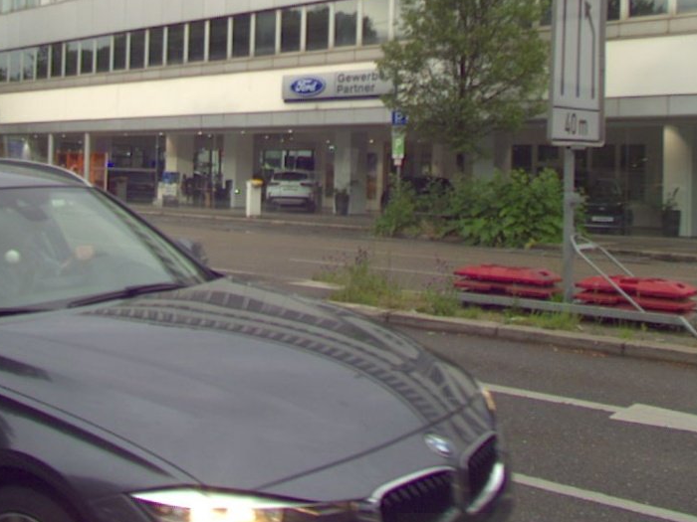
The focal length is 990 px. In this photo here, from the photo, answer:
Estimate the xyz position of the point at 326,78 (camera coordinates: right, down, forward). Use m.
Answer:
(-0.75, -5.83, 32.59)

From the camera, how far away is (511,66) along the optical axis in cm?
2512

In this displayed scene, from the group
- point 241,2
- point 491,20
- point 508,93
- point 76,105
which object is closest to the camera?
point 491,20

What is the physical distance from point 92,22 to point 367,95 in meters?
16.2

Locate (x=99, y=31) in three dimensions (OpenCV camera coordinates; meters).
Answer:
(-10.68, -9.56, 41.16)

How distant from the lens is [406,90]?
85.5 ft

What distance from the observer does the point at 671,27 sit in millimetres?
25512

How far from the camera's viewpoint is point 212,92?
36529mm

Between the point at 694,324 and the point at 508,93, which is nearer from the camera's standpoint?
the point at 694,324

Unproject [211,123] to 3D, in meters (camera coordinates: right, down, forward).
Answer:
(-5.11, -4.99, 36.74)

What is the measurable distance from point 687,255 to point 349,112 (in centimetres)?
1313

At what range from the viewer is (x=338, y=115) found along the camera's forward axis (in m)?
32.6

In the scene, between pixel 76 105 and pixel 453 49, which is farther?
pixel 76 105

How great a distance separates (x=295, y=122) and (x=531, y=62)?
10746mm

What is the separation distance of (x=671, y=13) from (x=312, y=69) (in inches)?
464

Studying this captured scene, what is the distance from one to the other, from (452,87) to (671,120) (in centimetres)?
544

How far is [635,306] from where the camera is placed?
880 centimetres

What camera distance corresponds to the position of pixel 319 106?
33063 mm

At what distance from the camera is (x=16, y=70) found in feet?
169

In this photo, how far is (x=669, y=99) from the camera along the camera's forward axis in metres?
25.7

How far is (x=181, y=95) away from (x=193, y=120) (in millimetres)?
1255

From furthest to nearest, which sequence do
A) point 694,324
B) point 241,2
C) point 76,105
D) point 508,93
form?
point 76,105 > point 241,2 > point 508,93 > point 694,324
